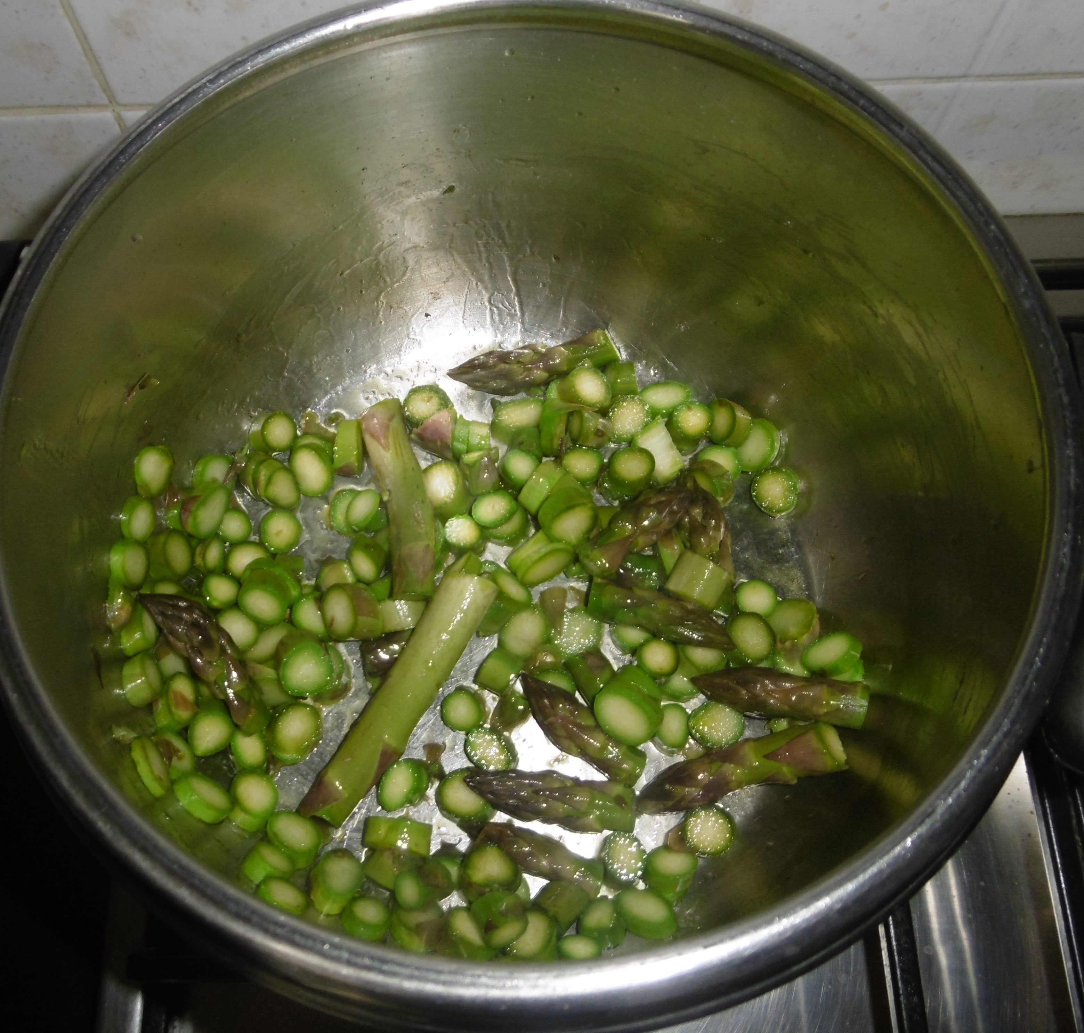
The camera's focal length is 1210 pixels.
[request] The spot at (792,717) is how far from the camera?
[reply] The depth of the spot at (792,717) is 28.9 cm.
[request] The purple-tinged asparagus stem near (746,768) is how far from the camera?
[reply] The depth of the purple-tinged asparagus stem near (746,768) is 28.3 cm.
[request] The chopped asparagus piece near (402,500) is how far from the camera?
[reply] The depth of the chopped asparagus piece near (402,500) is 30.4 cm.
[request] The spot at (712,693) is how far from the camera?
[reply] The depth of the spot at (712,693) is 29.6 cm.
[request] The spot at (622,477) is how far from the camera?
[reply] The depth of the spot at (622,477) is 30.9 cm.
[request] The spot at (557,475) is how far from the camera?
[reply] The depth of the spot at (557,475) is 30.9 cm.
